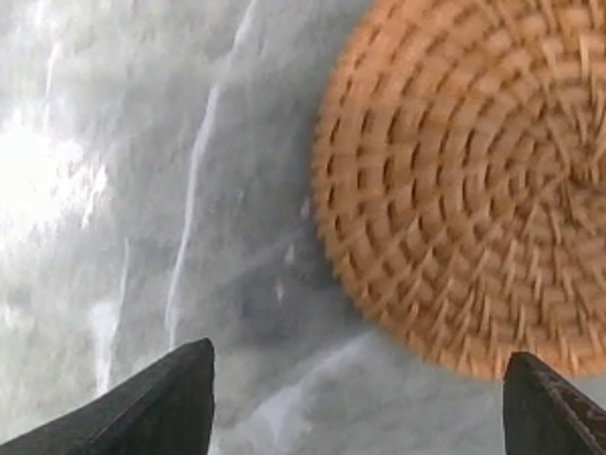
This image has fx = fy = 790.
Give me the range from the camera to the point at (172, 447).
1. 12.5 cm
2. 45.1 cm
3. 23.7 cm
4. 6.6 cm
1. 12.5 cm
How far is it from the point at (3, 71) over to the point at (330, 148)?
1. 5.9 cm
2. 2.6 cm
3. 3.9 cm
1. 5.9 cm
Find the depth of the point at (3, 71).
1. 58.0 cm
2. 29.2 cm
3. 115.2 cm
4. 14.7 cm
4. 14.7 cm
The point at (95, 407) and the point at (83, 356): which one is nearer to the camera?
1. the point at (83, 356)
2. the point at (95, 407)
2. the point at (95, 407)
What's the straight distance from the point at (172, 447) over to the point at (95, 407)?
1.9 cm
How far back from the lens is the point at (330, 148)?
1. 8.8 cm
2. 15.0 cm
2. 15.0 cm
